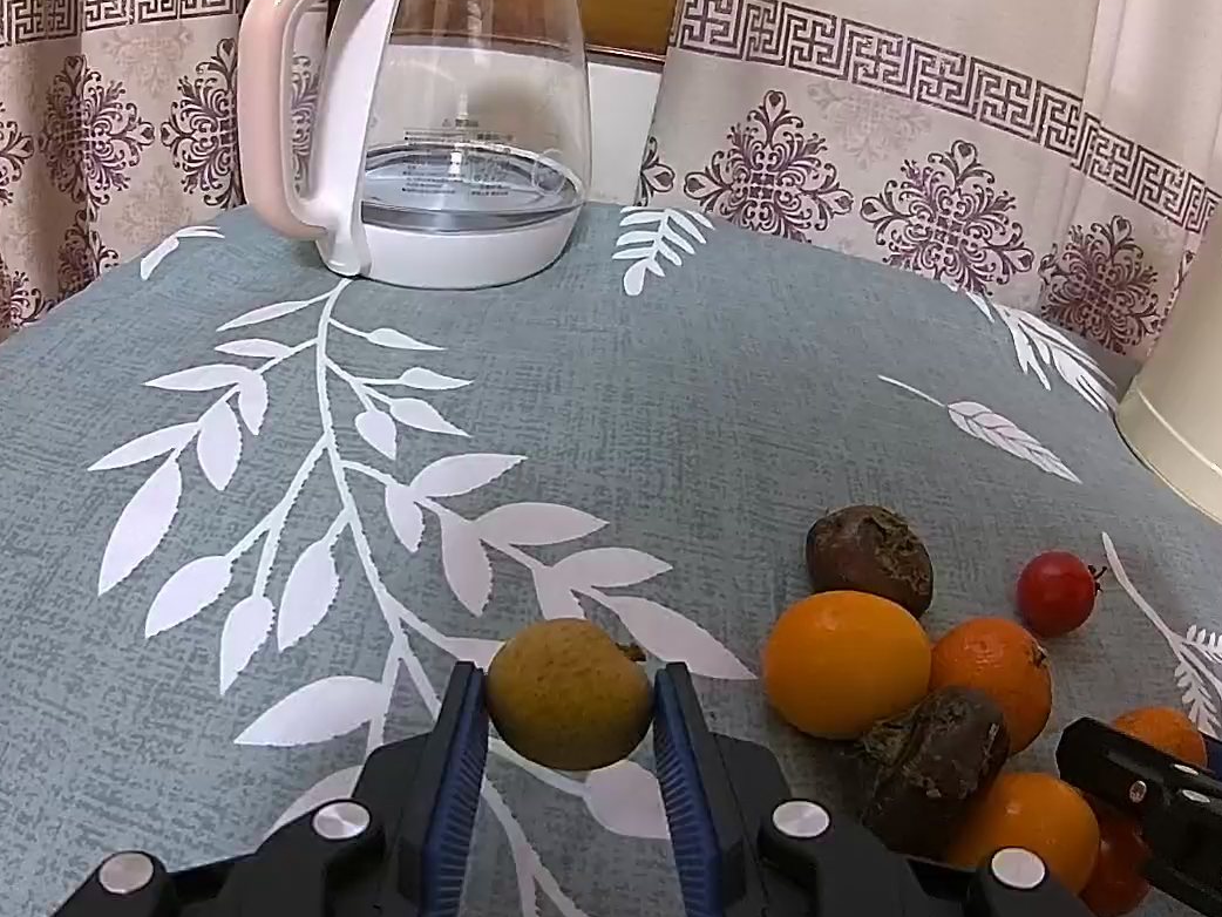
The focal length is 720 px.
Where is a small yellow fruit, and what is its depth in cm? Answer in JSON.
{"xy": [569, 702], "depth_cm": 11.3}
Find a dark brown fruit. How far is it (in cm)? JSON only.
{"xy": [868, 549], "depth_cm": 20.0}
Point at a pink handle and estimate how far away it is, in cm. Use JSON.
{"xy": [263, 89], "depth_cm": 23.8}
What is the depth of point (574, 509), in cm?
22.2
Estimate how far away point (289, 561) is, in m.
0.188
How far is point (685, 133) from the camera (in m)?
0.444
